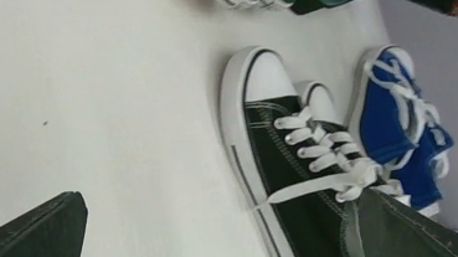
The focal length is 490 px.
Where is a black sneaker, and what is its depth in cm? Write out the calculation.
Position in the image: (300, 190)
Endpoints: (250, 200), (341, 163)
Apparent size = sqrt((341 - 250)^2 + (200 - 163)^2) = 98 px
Actual size ≈ 8.5 cm
Distance from the camera = focal length * actual size / apparent size = 490 * 8.5 / 98 = 42.5 cm
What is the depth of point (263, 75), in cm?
43.8
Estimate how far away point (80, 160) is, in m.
0.324
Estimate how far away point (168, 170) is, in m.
0.379
